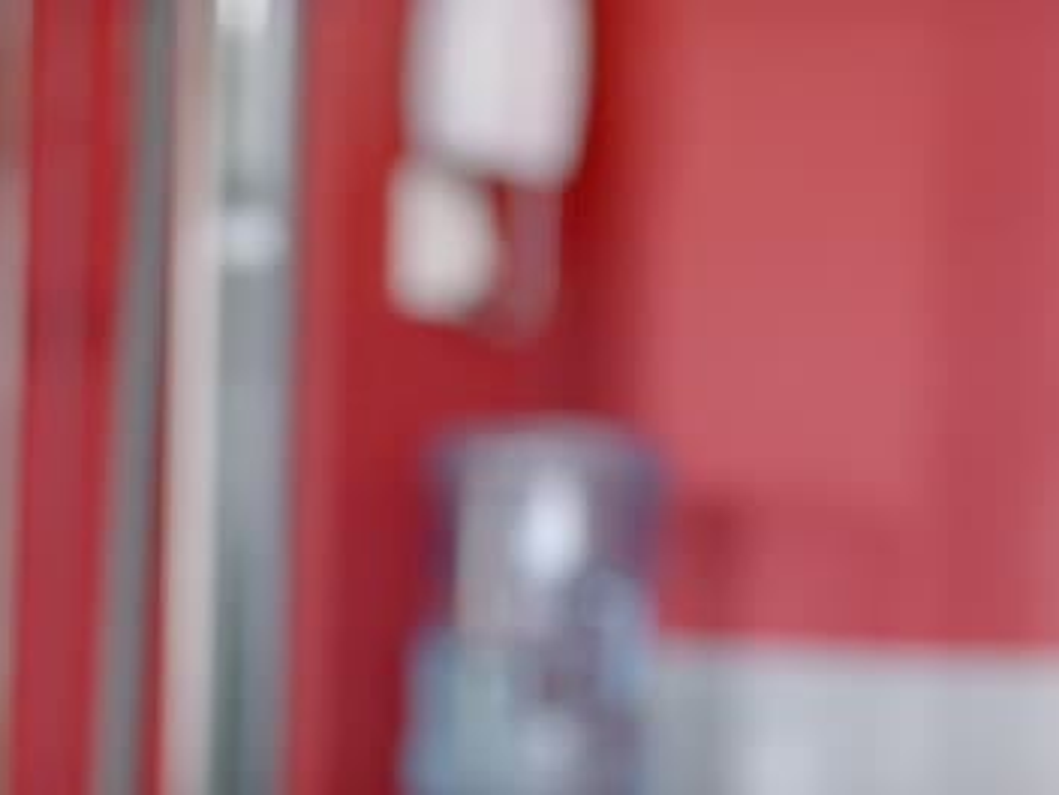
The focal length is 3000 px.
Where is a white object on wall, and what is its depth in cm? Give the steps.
Location: (440, 242)
Edges: (431, 164), (449, 320)
Size in pixels = √((449 - 431)² + (320 - 164)²) = 157 px
True size ≈ 17.5 cm
Distance from the camera = focal length · true size / size in pixels = 3000 · 17.5 / 157 = 334.4 cm
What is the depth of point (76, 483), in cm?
293.3
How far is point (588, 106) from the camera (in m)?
3.52
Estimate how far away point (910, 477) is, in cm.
349.3
